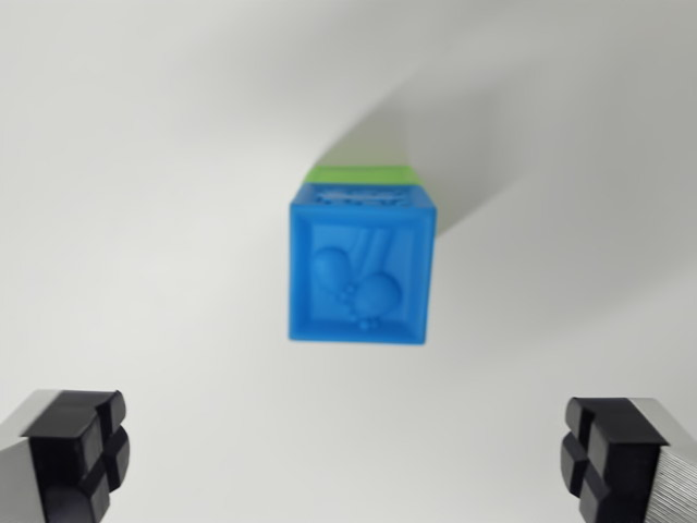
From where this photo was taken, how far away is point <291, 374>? About 33.5 centimeters.
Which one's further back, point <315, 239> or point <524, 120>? Point <524, 120>.
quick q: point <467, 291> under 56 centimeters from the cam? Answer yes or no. Yes.
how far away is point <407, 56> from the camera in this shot About 28.2 centimeters.
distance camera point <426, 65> About 28.3 centimeters.
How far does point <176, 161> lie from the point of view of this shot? About 29.9 centimeters.
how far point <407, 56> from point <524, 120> About 6.9 centimeters.
